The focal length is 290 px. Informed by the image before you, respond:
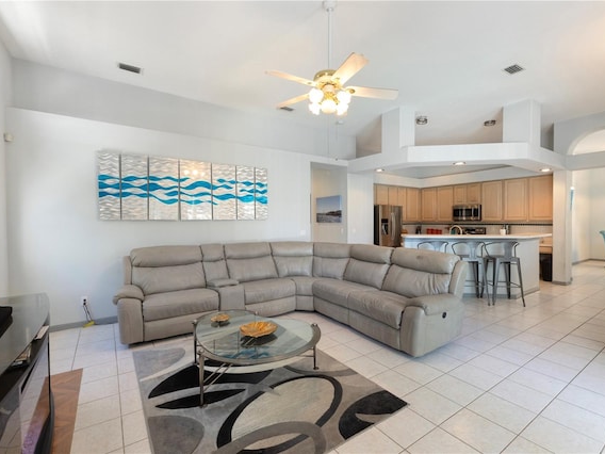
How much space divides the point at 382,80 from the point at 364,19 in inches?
50.6

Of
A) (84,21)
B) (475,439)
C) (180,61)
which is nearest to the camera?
(475,439)

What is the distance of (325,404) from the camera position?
2149 mm

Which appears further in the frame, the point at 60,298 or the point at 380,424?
the point at 60,298

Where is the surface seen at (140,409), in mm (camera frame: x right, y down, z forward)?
(-1183, 1337, 2167)

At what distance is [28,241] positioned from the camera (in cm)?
356

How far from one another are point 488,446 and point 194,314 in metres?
2.96

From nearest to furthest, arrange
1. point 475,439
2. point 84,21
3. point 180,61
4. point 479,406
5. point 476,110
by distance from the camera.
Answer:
1. point 475,439
2. point 479,406
3. point 84,21
4. point 180,61
5. point 476,110

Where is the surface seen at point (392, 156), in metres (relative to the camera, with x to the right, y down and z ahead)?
(1.60, -1.25, 5.06)

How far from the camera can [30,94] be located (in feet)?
12.3

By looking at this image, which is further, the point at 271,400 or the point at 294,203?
the point at 294,203

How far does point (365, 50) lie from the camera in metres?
3.28

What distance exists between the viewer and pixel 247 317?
2961 mm

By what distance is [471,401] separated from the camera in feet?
7.01

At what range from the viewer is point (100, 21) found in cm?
296

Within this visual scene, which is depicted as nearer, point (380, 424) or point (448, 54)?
point (380, 424)

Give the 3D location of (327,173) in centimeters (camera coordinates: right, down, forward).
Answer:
(61, -129, 691)

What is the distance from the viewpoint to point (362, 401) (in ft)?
7.10

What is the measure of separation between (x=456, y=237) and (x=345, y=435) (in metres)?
3.98

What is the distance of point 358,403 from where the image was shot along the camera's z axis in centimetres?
214

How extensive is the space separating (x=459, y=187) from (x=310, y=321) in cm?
630

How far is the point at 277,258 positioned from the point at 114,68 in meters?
3.41

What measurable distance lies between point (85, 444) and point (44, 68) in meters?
4.35
